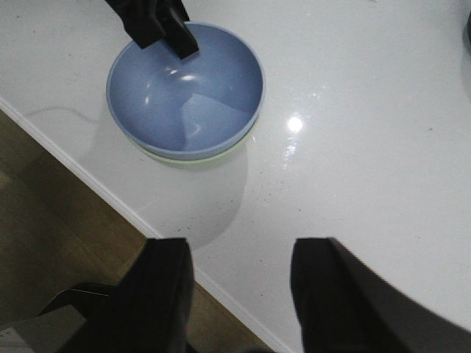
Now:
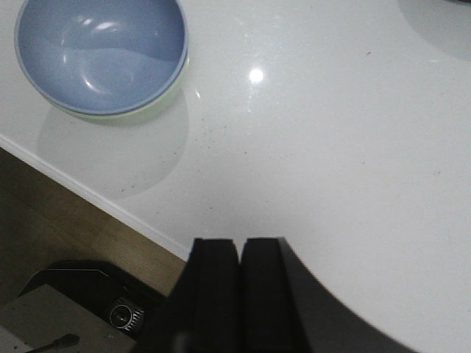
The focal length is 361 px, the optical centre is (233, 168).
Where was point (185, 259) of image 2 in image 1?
[230, 309]
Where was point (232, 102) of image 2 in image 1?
[292, 160]
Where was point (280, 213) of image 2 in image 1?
hidden
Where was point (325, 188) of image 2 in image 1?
[378, 258]
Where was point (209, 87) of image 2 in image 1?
[271, 143]
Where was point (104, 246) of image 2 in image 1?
hidden
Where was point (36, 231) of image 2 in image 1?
[68, 249]
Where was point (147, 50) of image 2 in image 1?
[220, 102]
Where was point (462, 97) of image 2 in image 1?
out of view
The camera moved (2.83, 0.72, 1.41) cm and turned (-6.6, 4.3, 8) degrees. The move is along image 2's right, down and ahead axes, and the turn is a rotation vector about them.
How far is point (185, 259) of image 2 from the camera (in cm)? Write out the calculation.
Match in image 1: (230, 309)
Lens distortion: small
With the camera's turn undone = (230, 309) rotated by (6.6, -4.3, -8) degrees = (220, 264)
Disparity in x = 220 - 185 = 35 px
Pixels from centre = 220 - 233 = -13 px
Depth = (focal length * move right - pixels from centre * move ahead) / disparity = (361 * 2.83 - (-13) * 1.41) / 35 = (1021.63 - (-18.33)) / 35 = 1039.96 / 35 = 29.7 cm
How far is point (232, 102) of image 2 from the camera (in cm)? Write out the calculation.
Match in image 1: (292, 160)
Lens distortion: small
With the camera's turn undone = (292, 160) rotated by (6.6, -4.3, -8) degrees = (260, 112)
Disparity in x = 260 - 232 = 28 px
Pixels from centre = 260 - 233 = 27 px
Depth = (focal length * move right - pixels from centre * move ahead) / disparity = (361 * 2.83 - 27 * 1.41) / 28 = (1021.63 - 38.07) / 28 = 983.56 / 28 = 35.1 cm
